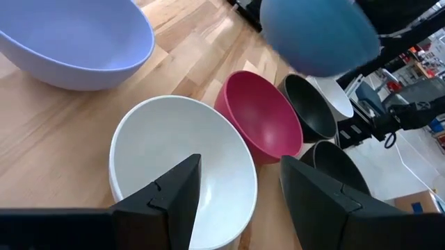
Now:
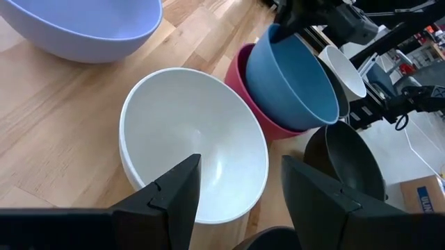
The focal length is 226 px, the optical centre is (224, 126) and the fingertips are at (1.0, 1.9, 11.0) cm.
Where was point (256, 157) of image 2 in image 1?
[244, 182]
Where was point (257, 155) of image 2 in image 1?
[246, 179]
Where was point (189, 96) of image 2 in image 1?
[180, 121]
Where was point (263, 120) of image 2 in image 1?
[252, 144]
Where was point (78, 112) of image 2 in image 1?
[70, 139]
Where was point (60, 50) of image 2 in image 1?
[53, 80]
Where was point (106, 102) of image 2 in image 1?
[98, 127]
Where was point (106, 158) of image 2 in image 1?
[95, 184]
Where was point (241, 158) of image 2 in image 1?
[230, 182]
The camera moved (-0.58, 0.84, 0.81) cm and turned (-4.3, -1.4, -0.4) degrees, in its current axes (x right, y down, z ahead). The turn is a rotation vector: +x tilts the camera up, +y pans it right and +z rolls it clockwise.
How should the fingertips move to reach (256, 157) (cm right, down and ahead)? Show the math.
Same point in image 1: (244, 182)
Lens distortion: small
Corrected for the turn = (244, 182) rotated by (4.3, 1.4, 0.4) degrees = (249, 165)
Disparity in y = 165 − 157 = 8 px, too small to triangulate
Depth by eye ≈ 24.2 cm
Right of the camera = (x − centre x) × depth ÷ focal length = (256 − 224) × 24.2 ÷ 226 = 3.4 cm
Down from the camera = (y − centre y) × depth ÷ focal length = (157 − 126) × 24.2 ÷ 226 = 3.3 cm
From the fingertips = (right, down, depth) − fingertips = (3.4, 3.3, 24.2) − (1.0, 1.9, 11.0) = (2.4, 1.4, 13.2) cm
Is that point where the fingertips would close? no
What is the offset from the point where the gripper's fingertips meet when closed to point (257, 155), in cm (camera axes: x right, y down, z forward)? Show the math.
Same point in image 1: (246, 179)
Lens distortion: small
Corrected for the turn = (246, 179) rotated by (4.3, 1.4, 0.4) degrees = (251, 162)
Disparity in y = 162 − 155 = 7 px, too small to triangulate
Depth by eye ≈ 24.2 cm
Right of the camera = (x − centre x) × depth ÷ focal length = (257 − 224) × 24.2 ÷ 226 = 3.5 cm
Down from the camera = (y − centre y) × depth ÷ focal length = (155 − 126) × 24.2 ÷ 226 = 3.1 cm
From the fingertips = (right, down, depth) − fingertips = (3.5, 3.1, 24.2) − (1.0, 1.9, 11.0) = (2.5, 1.2, 13.2) cm
Is that point where the fingertips would close? no
